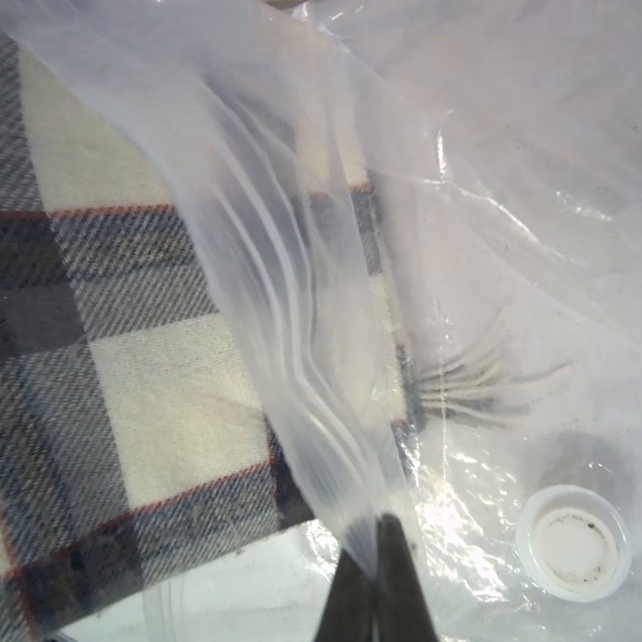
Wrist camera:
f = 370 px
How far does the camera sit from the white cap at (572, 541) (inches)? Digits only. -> 8.4
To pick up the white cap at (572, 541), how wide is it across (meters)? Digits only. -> 0.060
